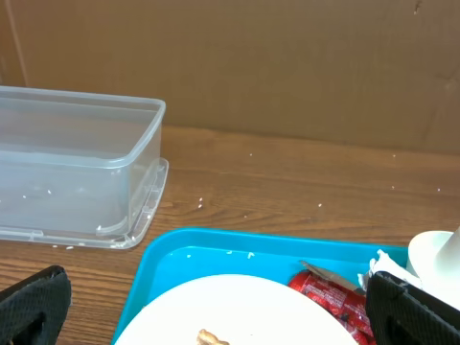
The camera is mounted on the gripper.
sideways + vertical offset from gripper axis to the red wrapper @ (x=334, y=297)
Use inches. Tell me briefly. Go 4.1 inches right and 5.8 inches down.
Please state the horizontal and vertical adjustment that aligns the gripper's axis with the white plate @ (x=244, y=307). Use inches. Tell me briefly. You'd move 0.9 inches right and 5.7 inches down.
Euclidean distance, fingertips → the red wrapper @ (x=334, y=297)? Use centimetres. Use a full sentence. Measured at the fingertips, my distance to the red wrapper @ (x=334, y=297) is 22.2 centimetres.
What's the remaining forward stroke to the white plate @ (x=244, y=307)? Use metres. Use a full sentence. Ignoring sideways offset, the white plate @ (x=244, y=307) is ahead of the fingertips along the gripper's pointing direction by 0.114 metres.
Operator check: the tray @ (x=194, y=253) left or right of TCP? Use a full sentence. For alignment with the tray @ (x=194, y=253), the direction of travel is left.
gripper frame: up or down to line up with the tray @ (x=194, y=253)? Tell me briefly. The gripper should go down.
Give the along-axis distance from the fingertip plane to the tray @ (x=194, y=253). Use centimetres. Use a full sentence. Along where the gripper points, the separation between its tips and the tray @ (x=194, y=253) is 18.7 centimetres.
